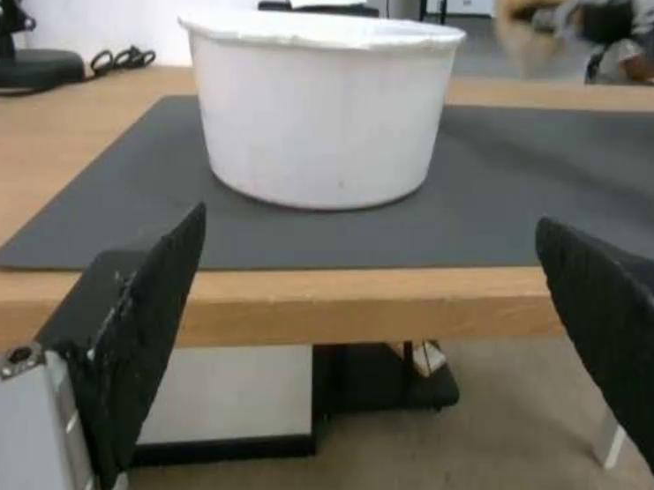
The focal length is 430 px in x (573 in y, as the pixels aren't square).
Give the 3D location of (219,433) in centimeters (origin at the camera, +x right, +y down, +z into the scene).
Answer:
(-27.2, 35.9, 110.4)

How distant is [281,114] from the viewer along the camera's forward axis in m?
0.279

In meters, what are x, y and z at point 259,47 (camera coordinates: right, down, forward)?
(-0.041, -0.091, 0.261)

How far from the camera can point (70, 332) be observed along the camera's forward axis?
8.1cm

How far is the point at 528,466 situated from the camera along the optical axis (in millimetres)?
1146

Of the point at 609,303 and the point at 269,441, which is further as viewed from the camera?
the point at 269,441

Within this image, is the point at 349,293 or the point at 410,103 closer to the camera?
the point at 349,293

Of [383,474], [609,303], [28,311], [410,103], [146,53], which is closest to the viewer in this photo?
[609,303]

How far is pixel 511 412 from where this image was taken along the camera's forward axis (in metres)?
1.289

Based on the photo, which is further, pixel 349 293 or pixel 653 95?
pixel 653 95

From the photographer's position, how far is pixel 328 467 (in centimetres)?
111.9

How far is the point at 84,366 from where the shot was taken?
0.254ft

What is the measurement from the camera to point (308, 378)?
1070mm

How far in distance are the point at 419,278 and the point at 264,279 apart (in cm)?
9.4

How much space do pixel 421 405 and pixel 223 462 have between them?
0.556 m

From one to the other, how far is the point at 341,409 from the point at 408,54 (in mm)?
1045

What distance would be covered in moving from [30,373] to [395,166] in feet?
0.885

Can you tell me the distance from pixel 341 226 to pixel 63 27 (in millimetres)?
738

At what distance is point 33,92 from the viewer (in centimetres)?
57.2

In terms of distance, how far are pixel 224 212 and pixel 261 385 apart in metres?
0.811

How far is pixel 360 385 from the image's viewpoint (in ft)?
4.129

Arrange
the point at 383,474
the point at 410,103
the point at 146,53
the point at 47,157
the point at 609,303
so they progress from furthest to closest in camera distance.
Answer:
1. the point at 383,474
2. the point at 146,53
3. the point at 47,157
4. the point at 410,103
5. the point at 609,303

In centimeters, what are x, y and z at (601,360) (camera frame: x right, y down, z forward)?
(6.4, 2.0, 9.8)
